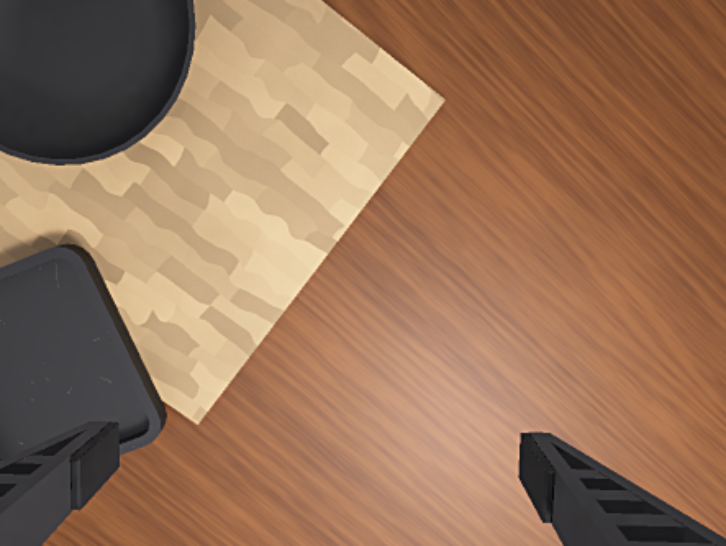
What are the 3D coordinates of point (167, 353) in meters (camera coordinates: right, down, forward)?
(-0.116, 0.047, 0.317)

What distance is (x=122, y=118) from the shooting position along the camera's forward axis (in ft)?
0.904

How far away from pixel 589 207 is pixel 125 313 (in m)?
0.276

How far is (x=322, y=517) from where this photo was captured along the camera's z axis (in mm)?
345

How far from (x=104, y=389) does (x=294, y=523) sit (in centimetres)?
14.5

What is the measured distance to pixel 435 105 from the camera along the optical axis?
28.7 cm

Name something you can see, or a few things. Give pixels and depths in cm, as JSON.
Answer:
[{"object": "tray", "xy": [35, 356], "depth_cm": 31.3}, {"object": "bowl", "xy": [48, 12], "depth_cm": 27.0}]

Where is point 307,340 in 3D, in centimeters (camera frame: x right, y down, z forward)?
(-3.3, 3.9, 31.9)

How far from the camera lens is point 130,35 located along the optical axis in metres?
0.273

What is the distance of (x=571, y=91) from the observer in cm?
28.9

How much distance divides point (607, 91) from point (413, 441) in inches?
9.22

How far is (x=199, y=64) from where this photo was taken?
11.05 inches

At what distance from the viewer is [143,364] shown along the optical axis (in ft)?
1.040

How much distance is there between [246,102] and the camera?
11.24 inches
